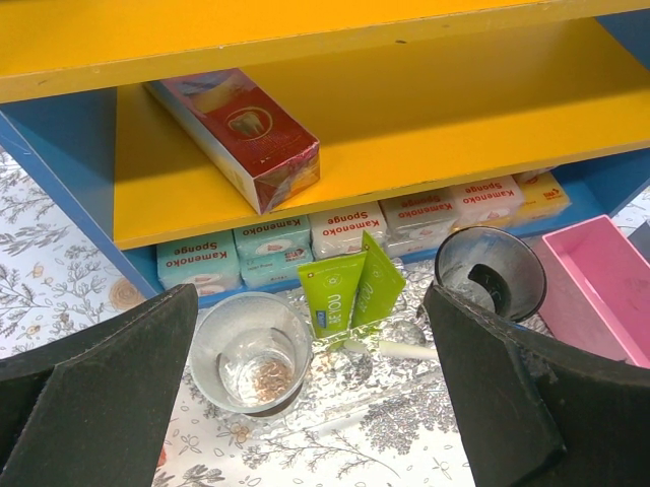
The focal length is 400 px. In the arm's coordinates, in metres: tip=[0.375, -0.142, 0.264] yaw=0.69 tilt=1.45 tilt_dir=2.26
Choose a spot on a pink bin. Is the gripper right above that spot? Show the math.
Pink bin: pixel (594, 309)
Going straight down, the gripper lands at: (308, 415)
Offset right in the picture ≈ 0.235 m
Offset up in the picture ≈ 0.069 m
Picture right, in the arm's axes = (cos(yaw), sin(yaw)) = (cos(0.69), sin(0.69)) = (0.771, 0.637)
Picture up, in the arm's axes = (-sin(yaw), cos(yaw)) = (-0.637, 0.771)
Move = offset right × picture right + offset up × picture up = 0.235 × (0.771, 0.637) + 0.069 × (-0.637, 0.771) = (0.137, 0.203) m
Goal = tip + move = (0.375, -0.142) + (0.137, 0.203) = (0.512, 0.061) m
Distance to move = √(0.137² + 0.203²) = 0.245 m
Lined up (within 0.02 m)? 0.245 ≥ 0.02, so no
